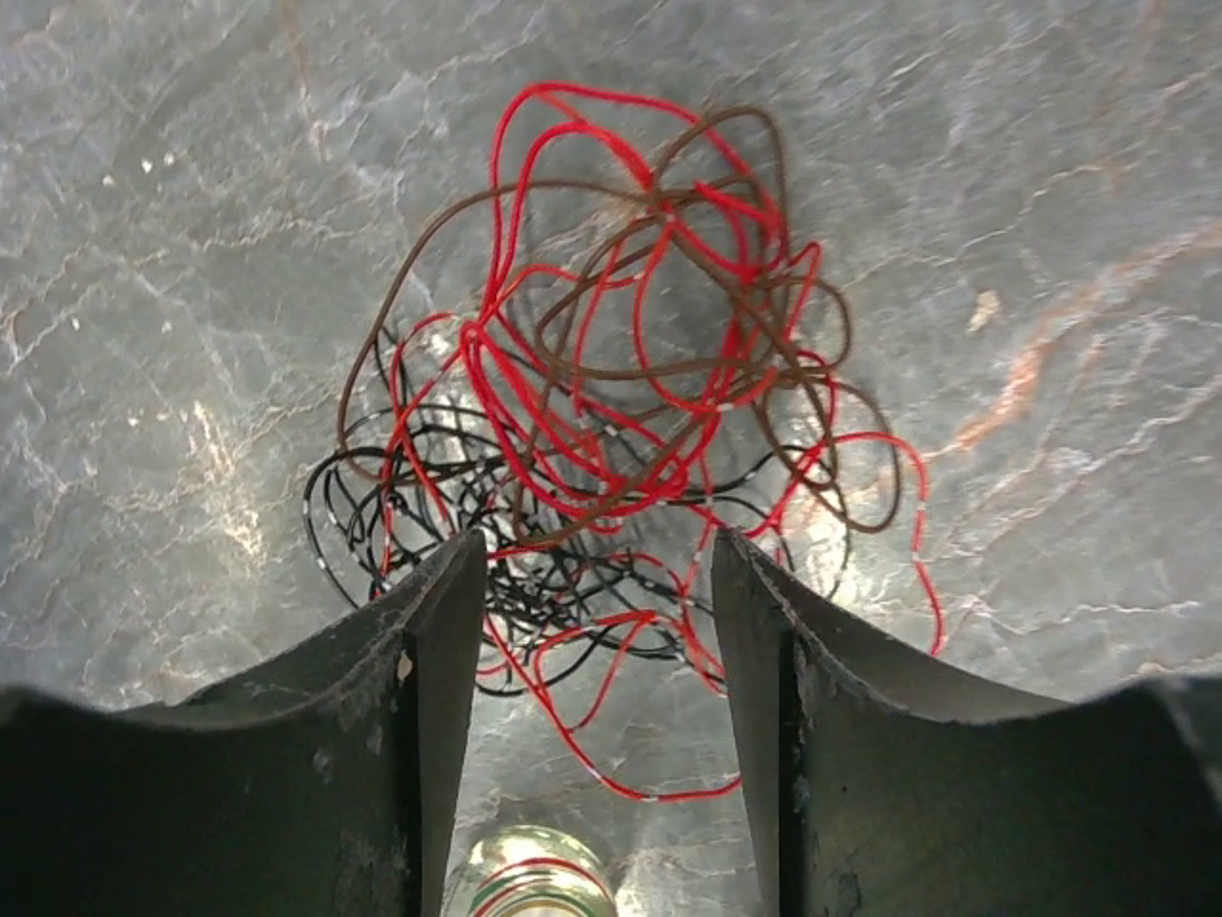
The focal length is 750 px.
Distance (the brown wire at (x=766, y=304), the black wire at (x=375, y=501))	129 millimeters
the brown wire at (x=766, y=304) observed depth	195 millimeters
